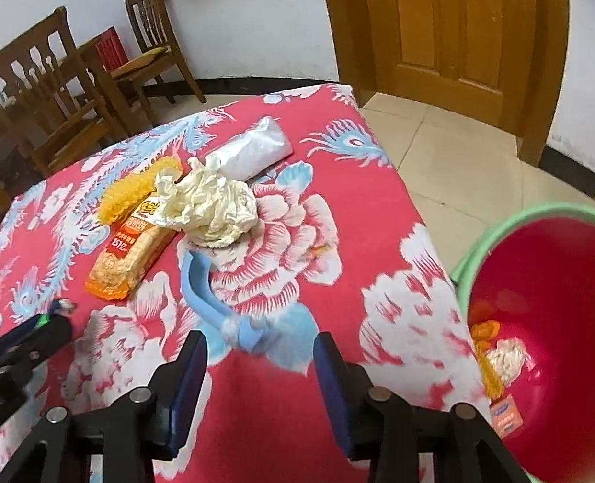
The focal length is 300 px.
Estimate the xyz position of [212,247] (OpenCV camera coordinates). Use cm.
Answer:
(-5.6, 0.4, 19.1)

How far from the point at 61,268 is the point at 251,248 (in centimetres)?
19.3

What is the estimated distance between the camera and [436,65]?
3.601ft

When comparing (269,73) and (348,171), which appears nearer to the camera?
(348,171)

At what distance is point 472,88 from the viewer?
1066 mm

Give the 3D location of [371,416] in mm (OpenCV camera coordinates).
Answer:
(22, 48, 71)

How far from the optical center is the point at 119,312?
173 mm

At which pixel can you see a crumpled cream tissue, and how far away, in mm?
(216, 207), 176 mm

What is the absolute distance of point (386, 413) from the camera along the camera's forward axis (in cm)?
6.8

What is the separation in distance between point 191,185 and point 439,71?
4.700 ft

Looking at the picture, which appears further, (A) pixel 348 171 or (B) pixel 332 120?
(B) pixel 332 120

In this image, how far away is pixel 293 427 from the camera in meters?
0.119

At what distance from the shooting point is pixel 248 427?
121 mm

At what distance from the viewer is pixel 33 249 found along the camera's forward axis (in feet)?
0.795

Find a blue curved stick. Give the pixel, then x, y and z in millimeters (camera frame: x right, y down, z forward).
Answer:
(211, 303), at (-47, 34, 154)

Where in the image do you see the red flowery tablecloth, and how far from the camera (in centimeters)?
[288,449], 11.2 centimeters

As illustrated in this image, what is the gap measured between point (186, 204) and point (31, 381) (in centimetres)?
19.6

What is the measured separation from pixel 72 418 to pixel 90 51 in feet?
4.631

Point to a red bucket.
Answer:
(576, 330)

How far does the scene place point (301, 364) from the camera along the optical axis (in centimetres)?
13.9

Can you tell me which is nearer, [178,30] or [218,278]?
[218,278]
